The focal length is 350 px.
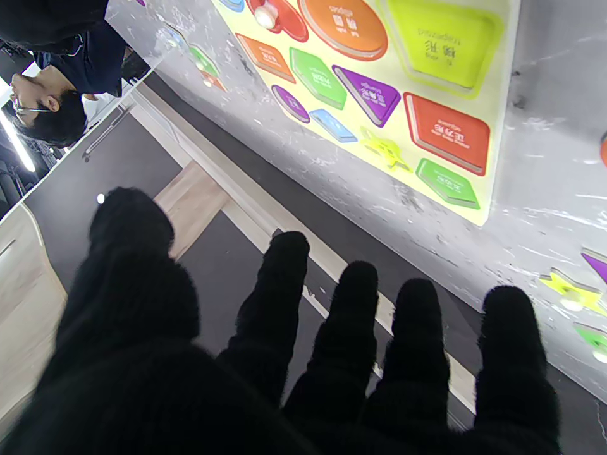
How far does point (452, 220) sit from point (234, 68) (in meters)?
0.239

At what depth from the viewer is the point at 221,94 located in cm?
43.0

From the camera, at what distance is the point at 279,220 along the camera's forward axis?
707 millimetres

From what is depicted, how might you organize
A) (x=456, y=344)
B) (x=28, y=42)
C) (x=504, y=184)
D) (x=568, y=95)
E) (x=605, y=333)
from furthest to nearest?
(x=456, y=344) > (x=28, y=42) > (x=605, y=333) > (x=504, y=184) > (x=568, y=95)

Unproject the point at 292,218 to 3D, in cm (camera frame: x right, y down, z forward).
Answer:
(-2.3, -1.8, 69.7)

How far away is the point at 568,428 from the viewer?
1.434ft

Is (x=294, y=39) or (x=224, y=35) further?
(x=224, y=35)

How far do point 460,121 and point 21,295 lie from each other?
3.427 feet

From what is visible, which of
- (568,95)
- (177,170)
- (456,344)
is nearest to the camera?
(568,95)

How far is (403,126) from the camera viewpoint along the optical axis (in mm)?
209

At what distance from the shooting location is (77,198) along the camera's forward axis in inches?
38.27

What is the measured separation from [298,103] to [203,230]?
0.539m

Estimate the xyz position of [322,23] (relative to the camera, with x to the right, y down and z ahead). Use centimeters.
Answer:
(1.0, -10.8, 18.0)

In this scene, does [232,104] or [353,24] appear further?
[232,104]

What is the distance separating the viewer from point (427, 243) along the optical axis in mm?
355

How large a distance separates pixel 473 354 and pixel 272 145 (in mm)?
409

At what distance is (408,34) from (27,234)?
111.1 cm

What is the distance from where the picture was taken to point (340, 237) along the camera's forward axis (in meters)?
0.644

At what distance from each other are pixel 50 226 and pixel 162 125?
17.53 inches

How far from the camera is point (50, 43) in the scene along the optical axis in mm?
318

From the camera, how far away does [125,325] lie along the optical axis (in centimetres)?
5.8

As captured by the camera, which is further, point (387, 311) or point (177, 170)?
point (177, 170)

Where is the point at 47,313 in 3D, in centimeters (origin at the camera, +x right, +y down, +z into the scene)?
(-60.0, 20.2, 77.7)
